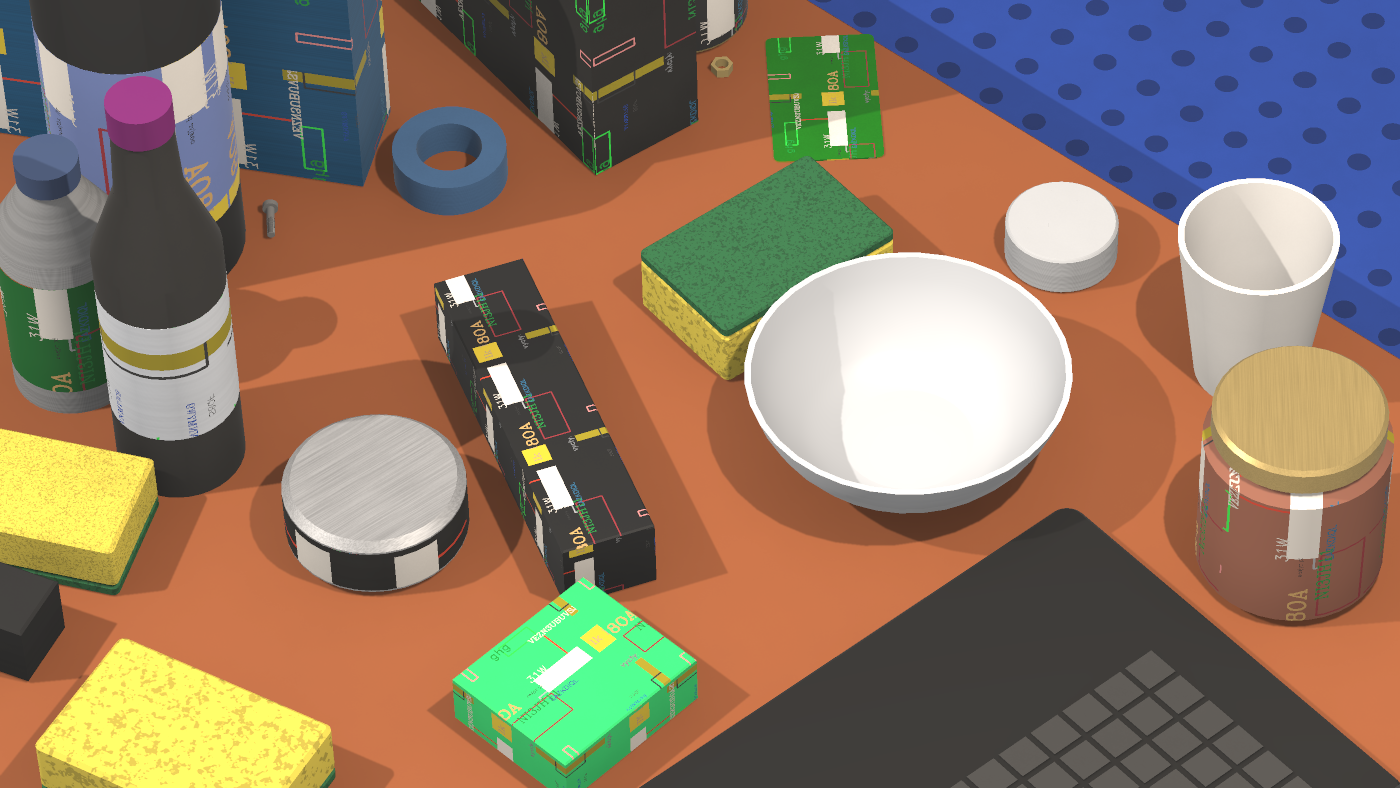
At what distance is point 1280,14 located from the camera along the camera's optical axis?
12.796ft

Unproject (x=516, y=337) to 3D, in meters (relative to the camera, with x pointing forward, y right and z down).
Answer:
(2.785, -0.086, -0.026)

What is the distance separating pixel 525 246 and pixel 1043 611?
0.342m

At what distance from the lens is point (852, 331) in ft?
9.208

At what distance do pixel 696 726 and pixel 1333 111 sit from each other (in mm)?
1277

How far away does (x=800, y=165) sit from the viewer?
9.379 ft

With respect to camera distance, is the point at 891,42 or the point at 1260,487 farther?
the point at 891,42

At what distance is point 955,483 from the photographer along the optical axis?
2.764 meters

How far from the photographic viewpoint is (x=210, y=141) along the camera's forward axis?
280.0 cm

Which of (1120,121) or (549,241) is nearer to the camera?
(549,241)

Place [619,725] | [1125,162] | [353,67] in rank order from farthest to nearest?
[1125,162] → [353,67] → [619,725]

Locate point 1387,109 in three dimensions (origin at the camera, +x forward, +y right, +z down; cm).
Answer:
(384.0, 44.2, -18.3)

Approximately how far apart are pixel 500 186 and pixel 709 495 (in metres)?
0.222

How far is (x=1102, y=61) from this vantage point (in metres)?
3.874

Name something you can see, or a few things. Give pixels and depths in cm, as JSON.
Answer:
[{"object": "jar", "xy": [1294, 483], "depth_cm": 263.9}, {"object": "bolt", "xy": [270, 212], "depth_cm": 288.8}]

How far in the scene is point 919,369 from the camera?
2.810 metres

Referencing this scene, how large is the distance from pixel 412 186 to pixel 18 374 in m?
0.217

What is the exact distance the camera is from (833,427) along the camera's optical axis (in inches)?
109.80
